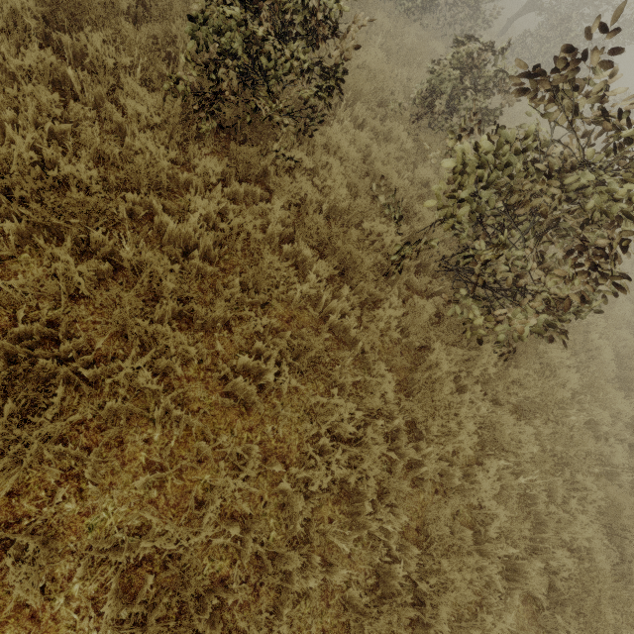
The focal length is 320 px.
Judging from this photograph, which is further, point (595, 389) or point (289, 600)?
point (595, 389)

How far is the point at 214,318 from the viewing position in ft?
10.9

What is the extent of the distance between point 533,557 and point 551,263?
12.4 ft

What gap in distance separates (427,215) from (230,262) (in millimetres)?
3813

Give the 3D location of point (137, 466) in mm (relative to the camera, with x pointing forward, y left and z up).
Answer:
(2732, 1550, -1285)

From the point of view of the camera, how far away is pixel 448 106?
6.93m

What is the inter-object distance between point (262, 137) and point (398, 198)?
2.61 metres

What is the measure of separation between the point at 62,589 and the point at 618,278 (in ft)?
17.7

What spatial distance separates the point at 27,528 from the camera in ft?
7.53

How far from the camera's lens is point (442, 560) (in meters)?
3.03

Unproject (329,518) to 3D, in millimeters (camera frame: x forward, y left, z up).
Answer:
(3252, -127, -2068)

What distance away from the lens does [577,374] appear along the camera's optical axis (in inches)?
219

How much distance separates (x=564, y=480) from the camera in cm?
509

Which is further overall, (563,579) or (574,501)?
(574,501)

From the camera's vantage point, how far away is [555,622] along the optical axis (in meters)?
3.70

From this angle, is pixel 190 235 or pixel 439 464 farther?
pixel 439 464

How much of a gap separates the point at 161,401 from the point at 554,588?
5168mm

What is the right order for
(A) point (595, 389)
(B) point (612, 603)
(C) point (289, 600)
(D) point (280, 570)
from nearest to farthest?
(C) point (289, 600) < (D) point (280, 570) < (B) point (612, 603) < (A) point (595, 389)

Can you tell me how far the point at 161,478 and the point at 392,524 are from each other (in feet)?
7.48

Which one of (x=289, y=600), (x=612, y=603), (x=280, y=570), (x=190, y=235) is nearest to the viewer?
(x=289, y=600)

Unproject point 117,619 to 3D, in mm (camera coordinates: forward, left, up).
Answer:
(2303, 1450, -2198)

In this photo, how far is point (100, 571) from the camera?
2369 mm

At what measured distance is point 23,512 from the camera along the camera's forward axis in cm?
232
